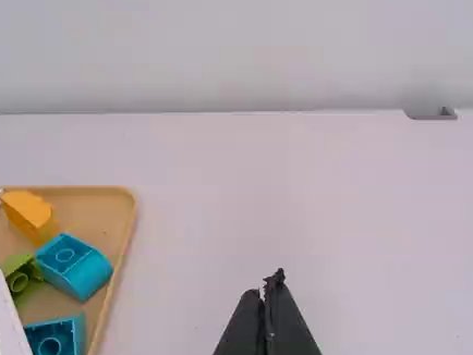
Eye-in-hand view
**If the blue block at pixel x=74, y=266 were nudged toward the picture's centre line, which way would it travel, right or left?**
Right

**If a pan meant to centre the yellow block at pixel x=31, y=217 went the right way but far too far, which edge of the view would the yellow block at pixel x=31, y=217 drift toward, left or right?**
Right

**Hit the yellow block at pixel x=31, y=217 from its left side, as seen in the image: would it move toward the picture's middle?**
Yes

